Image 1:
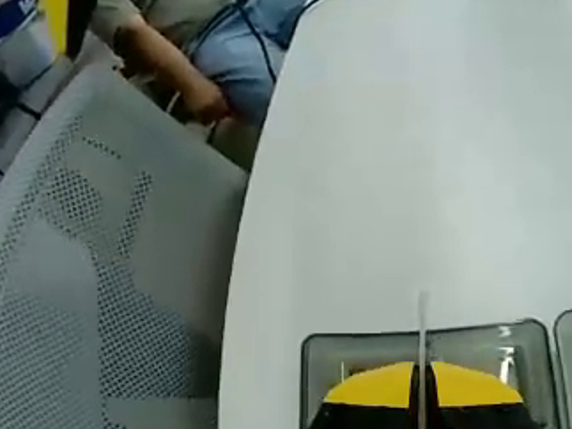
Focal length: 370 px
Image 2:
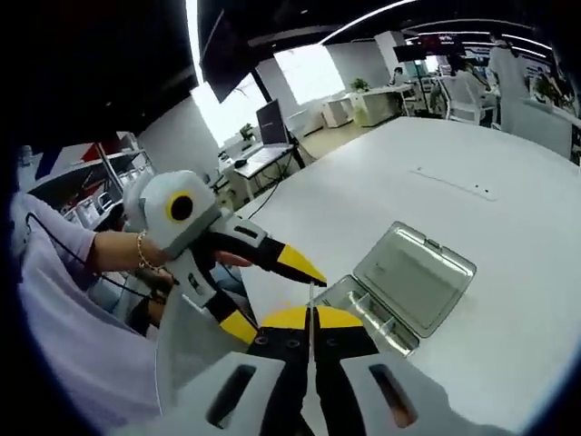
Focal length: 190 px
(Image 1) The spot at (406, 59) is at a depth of 32.1 cm.
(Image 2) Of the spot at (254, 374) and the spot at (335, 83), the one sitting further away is the spot at (335, 83).
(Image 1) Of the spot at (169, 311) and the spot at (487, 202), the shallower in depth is the spot at (487, 202).
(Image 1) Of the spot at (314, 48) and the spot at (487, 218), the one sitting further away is the spot at (314, 48).
